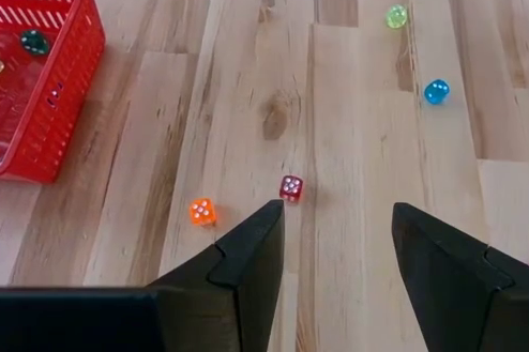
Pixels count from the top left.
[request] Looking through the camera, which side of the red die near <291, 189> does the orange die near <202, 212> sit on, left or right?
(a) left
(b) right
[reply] (a)
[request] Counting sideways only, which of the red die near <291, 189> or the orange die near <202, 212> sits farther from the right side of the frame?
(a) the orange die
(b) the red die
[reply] (a)
